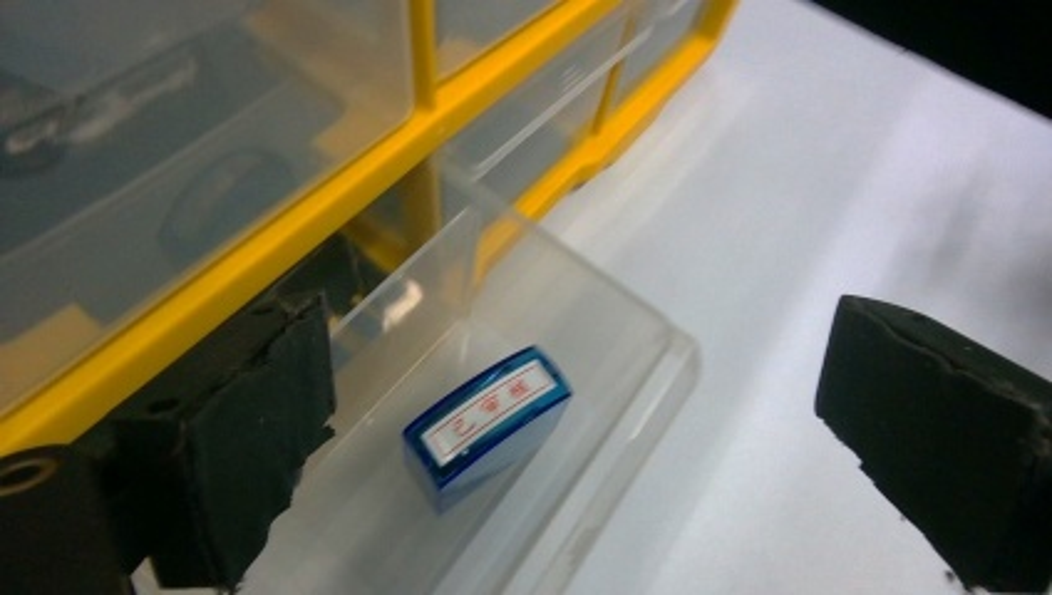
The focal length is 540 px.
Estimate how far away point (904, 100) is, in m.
0.37
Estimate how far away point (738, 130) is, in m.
0.33
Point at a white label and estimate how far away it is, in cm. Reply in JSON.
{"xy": [527, 383], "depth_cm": 15.1}
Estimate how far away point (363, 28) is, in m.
0.11
